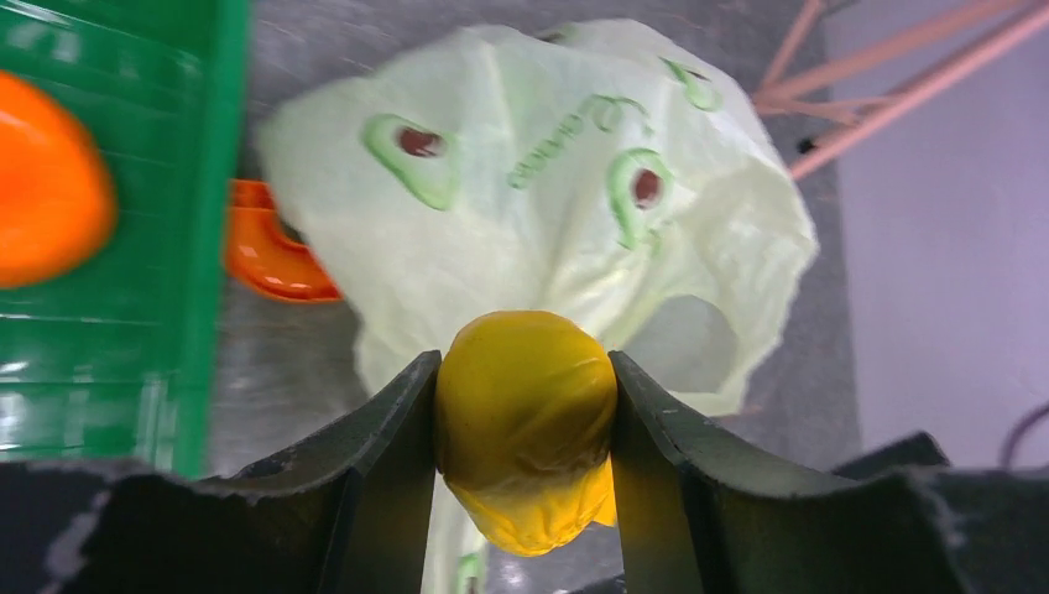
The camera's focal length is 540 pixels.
Q: The rigid green plastic tray seen at [136, 61]: which way does the plastic bag seen at [544, 172] have to move to get there, right or left?
(A) right (B) left
A: B
Q: If you use the plastic bag seen at [544, 172] as a reference, is the round orange plastic toy fruit seen at [56, 191] on the left or the right in the photo?
(A) right (B) left
A: B
Q: The round orange plastic toy fruit seen at [56, 191] is where the oblong yellow plastic toy fruit seen at [526, 376] has to end up. Which way does it move, left or right?
(A) left (B) right
A: A
Q: Is the width of the oblong yellow plastic toy fruit seen at [526, 376] over 2.5 inches?
(A) No (B) Yes
A: A
Q: In image coordinates, must the plastic bag seen at [544, 172] move up or down to reach the rigid green plastic tray seen at [136, 61]?
(A) up (B) down
A: A
Q: In the frame, which way do you look from the oblong yellow plastic toy fruit seen at [526, 376] to find the plastic bag seen at [544, 172]: down or up?
(A) up (B) down
A: A
